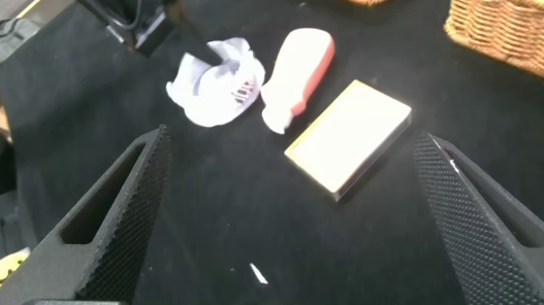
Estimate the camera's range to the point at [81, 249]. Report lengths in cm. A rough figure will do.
The depth is 8 cm.
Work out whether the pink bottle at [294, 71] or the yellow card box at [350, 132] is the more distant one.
Probably the pink bottle.
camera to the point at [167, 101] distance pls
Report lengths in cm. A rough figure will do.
The depth is 42 cm.
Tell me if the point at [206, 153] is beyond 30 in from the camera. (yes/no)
no
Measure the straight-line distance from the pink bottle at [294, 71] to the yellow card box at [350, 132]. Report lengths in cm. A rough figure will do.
Estimated: 9 cm.
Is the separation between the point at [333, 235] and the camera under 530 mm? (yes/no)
yes
